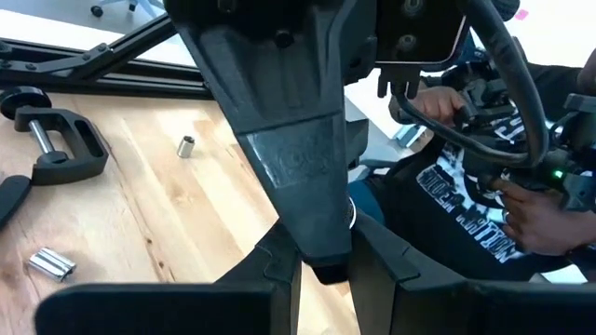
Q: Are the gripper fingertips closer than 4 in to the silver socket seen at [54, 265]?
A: no
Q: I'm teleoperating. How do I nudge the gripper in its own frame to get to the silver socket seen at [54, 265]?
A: left: 7.8 in, down: 3.6 in, forward: 3.6 in
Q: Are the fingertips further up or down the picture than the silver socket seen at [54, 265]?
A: up
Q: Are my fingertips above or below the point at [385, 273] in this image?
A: above
